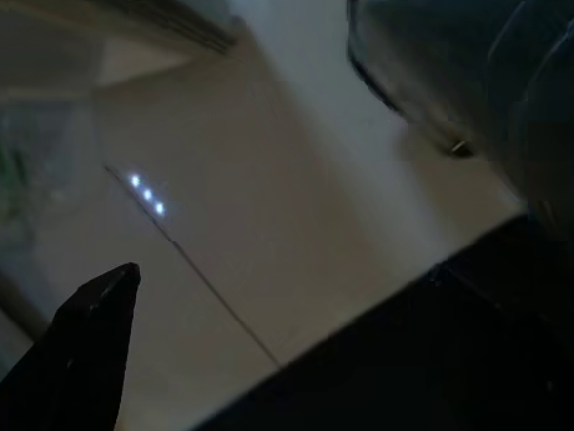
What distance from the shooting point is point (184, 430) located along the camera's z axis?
0.781 m

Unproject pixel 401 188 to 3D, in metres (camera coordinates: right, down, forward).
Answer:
(0.145, -0.035, 0.653)

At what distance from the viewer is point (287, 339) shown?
2.387 ft

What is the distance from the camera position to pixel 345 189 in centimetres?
66.1

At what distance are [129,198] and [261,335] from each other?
27.6cm

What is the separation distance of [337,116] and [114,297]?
563 mm

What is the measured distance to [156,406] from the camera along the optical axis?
773 mm

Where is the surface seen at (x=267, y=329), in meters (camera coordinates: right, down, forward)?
(-0.029, 0.166, 0.727)

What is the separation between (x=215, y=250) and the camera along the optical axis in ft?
2.295

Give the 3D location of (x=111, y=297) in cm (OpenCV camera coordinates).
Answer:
(-3.4, 1.6, 9.4)

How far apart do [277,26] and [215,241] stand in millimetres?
294

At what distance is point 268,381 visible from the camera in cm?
74.6

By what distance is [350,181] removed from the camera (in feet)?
2.155

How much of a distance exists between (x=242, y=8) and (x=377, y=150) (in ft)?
0.791

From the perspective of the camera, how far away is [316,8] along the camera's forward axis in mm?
595

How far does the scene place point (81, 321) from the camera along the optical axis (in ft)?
0.267

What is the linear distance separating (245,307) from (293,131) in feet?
0.862

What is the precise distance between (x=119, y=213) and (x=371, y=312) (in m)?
0.381
